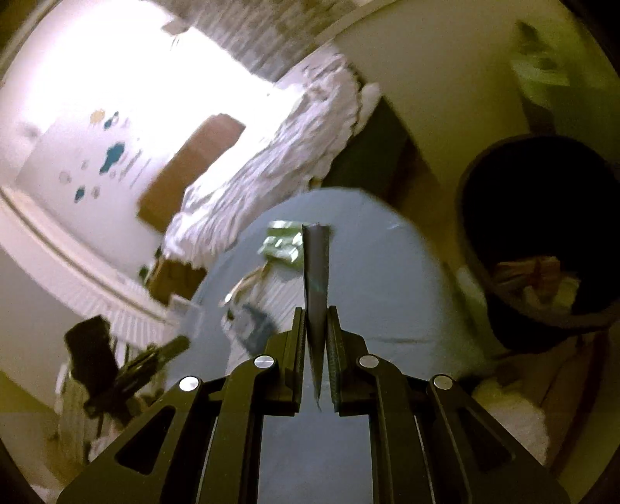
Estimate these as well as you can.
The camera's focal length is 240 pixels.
the point at 370,133 camera depth	85 centimeters
estimated depth of the point at 300,457	17 centimeters
d(the point at 300,457, the point at 370,133)	100 centimeters
the point at 438,110 z-depth	44 centimeters
viewer distance to the point at 429,317	17 centimeters
distance camera to the point at 181,249	183 centimeters
depth order the point at 154,243 vs the point at 479,125 - farther	The point at 154,243
distance between the point at 154,243 and the point at 181,249	67 centimeters
